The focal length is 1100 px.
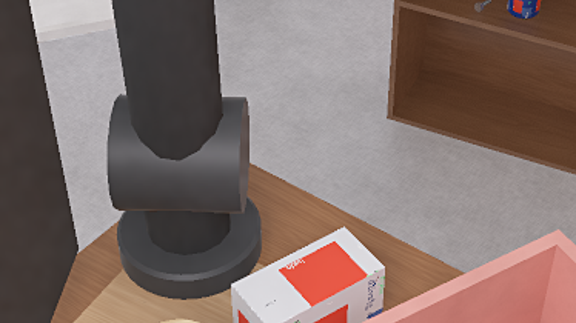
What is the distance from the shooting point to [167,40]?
890 mm

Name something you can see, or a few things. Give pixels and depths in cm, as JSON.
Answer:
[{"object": "box", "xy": [307, 297], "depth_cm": 98.7}]

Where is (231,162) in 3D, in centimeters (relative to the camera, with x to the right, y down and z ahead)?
(-5.0, 0.1, 98.6)

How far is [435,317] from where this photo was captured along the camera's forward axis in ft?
3.040

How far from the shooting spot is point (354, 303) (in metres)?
1.019

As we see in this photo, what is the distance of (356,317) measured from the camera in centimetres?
103.4

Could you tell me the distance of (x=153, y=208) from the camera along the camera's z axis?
102.3cm

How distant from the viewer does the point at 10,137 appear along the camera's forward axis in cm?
81.4

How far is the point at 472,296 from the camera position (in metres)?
0.937

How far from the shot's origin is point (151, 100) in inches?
36.99
